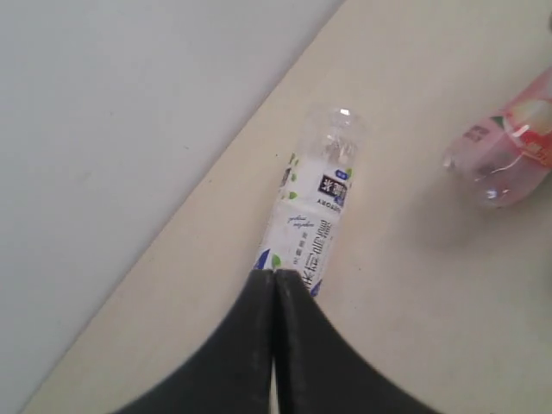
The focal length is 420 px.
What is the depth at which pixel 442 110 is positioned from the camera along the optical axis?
0.407 m

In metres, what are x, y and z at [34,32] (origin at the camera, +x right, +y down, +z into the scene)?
(-0.180, -0.117, 0.322)

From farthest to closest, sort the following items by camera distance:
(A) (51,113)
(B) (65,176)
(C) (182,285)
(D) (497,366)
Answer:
(C) (182,285), (B) (65,176), (A) (51,113), (D) (497,366)

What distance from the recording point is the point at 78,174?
1.347 feet

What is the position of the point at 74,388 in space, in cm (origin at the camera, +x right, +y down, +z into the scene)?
(-23.1, 23.2, 49.5)

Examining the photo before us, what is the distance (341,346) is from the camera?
0.261 ft

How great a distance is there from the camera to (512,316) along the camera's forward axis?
321 millimetres

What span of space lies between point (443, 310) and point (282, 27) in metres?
0.345

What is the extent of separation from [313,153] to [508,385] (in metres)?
0.230

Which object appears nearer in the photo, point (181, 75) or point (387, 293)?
point (387, 293)

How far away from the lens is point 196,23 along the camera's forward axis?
41.3 centimetres

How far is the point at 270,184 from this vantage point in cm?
46.8

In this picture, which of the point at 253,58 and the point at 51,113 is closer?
the point at 51,113

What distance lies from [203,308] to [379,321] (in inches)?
7.34

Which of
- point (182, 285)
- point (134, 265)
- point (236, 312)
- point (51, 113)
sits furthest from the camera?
point (134, 265)

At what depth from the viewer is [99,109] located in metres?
0.390

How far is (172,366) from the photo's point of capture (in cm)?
44.4

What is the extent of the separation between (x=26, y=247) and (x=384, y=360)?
345 mm

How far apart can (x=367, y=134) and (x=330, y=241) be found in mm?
126

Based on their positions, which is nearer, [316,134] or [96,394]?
[316,134]

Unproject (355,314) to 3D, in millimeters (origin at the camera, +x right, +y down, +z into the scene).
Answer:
(71, 111, 375)

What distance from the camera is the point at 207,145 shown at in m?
0.508

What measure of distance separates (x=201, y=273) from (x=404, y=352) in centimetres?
22.6
